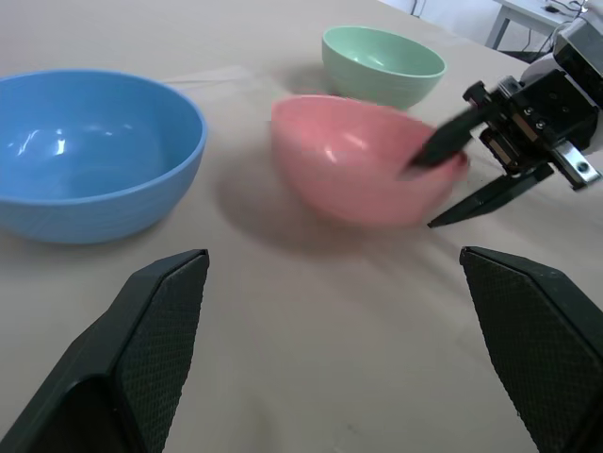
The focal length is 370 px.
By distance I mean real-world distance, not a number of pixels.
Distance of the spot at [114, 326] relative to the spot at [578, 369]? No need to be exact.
8 cm.
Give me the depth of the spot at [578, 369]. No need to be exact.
6 cm.
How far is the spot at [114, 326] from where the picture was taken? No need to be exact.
6 cm.
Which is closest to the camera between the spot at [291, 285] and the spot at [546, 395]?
The spot at [546, 395].
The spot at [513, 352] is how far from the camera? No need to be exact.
8 cm.
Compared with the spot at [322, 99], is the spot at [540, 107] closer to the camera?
Yes.
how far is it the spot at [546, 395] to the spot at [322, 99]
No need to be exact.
24 cm.
